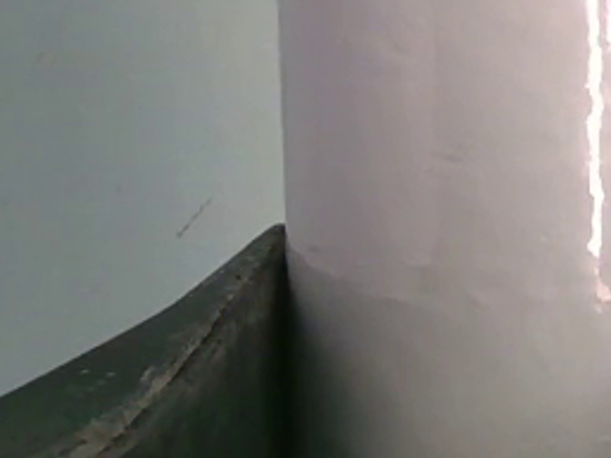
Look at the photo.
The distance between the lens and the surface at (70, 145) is 36 centimeters.
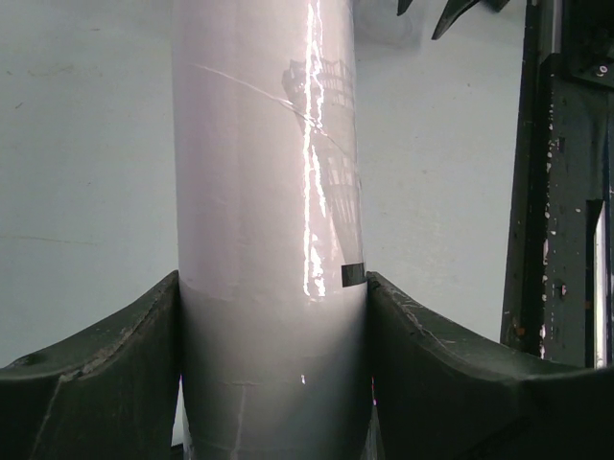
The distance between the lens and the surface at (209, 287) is 11 centimeters.
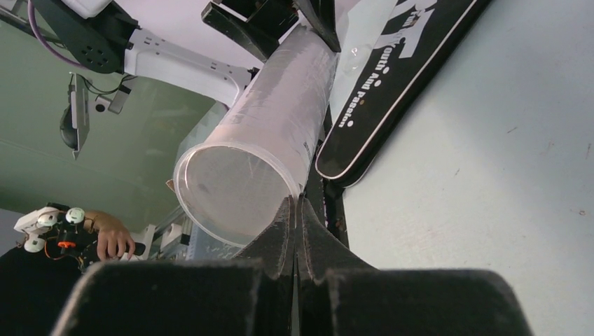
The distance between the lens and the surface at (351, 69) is 58 centimeters.
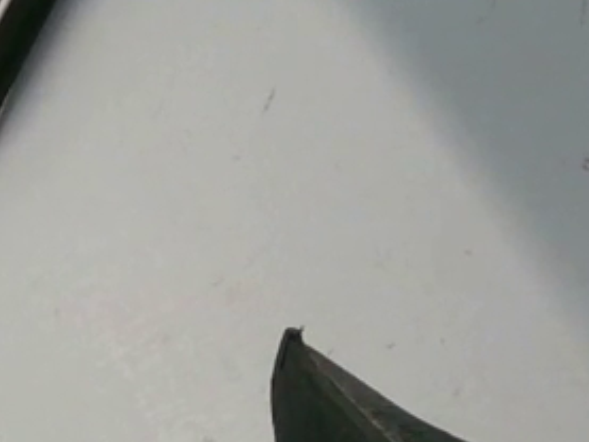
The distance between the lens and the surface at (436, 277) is 33 centimeters.
